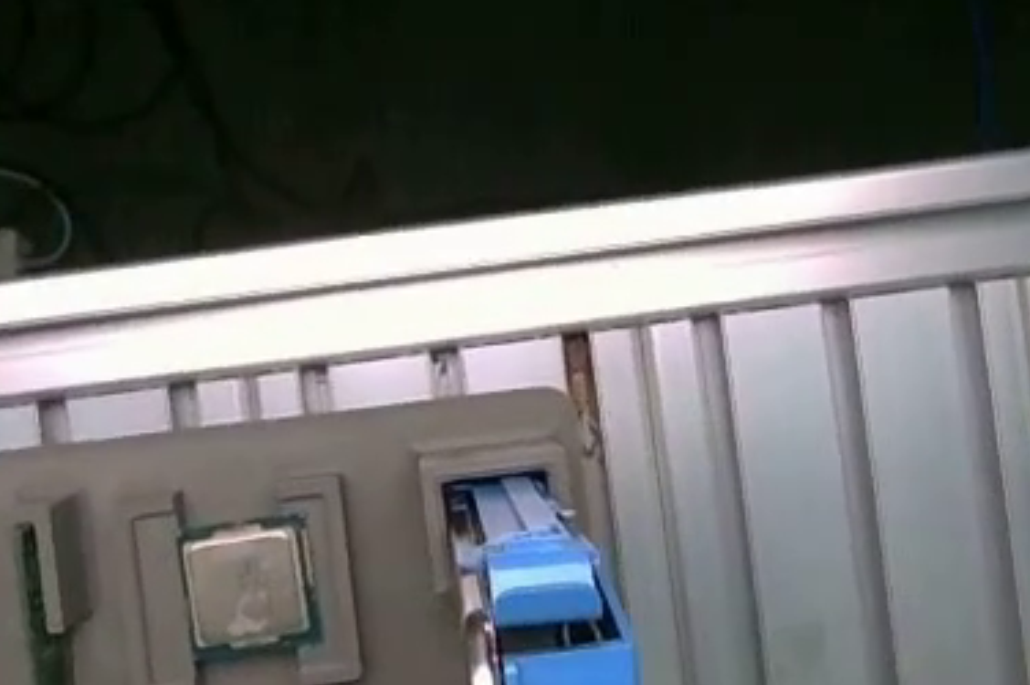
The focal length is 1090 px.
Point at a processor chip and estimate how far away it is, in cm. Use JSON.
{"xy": [247, 590], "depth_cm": 30.6}
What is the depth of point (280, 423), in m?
0.321
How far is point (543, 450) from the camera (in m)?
0.295
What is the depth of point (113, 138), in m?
1.169
